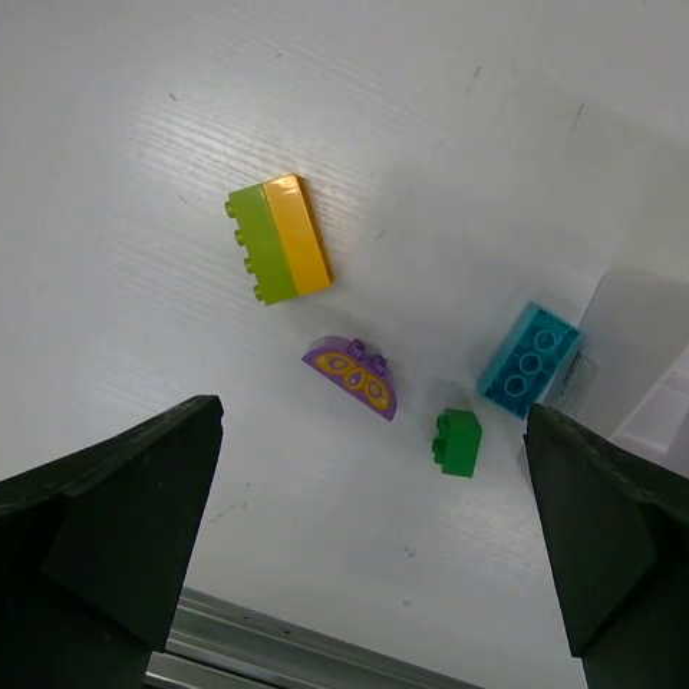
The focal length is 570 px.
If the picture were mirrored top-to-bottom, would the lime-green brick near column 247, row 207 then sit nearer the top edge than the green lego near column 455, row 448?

no

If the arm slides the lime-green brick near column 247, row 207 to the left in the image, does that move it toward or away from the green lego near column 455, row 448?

away from

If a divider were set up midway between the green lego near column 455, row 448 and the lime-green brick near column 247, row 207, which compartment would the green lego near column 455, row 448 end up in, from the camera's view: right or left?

right

